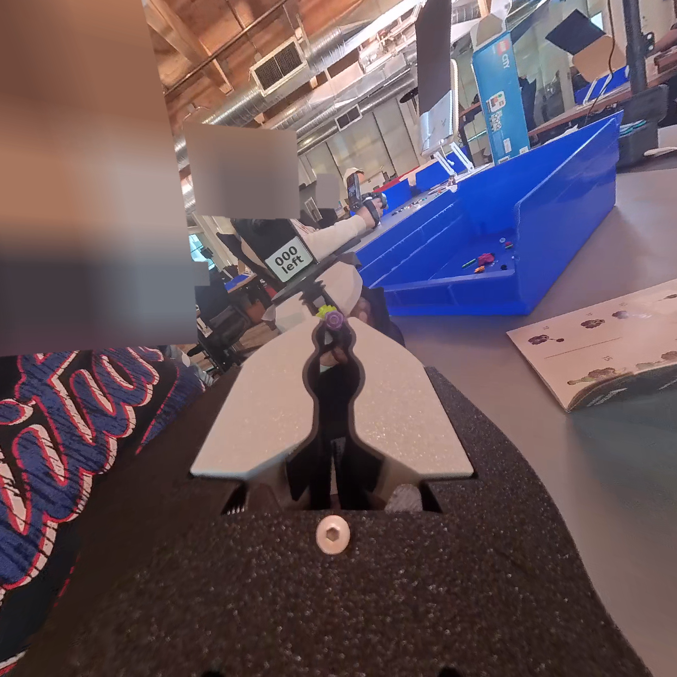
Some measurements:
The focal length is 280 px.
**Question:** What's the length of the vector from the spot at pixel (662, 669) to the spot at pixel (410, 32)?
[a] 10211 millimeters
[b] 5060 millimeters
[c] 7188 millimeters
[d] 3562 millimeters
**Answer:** [c] 7188 millimeters

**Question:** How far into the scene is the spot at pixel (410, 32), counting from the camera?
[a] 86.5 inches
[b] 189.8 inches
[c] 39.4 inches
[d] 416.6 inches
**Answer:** [b] 189.8 inches

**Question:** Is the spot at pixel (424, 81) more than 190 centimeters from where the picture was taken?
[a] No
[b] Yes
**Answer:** [a] No

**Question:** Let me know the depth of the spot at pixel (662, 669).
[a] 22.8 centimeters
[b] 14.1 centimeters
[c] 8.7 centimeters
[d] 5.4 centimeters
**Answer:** [c] 8.7 centimeters

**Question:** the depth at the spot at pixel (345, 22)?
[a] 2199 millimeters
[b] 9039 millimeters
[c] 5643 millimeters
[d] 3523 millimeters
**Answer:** [d] 3523 millimeters

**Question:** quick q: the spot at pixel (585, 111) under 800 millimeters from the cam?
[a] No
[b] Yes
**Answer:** [a] No

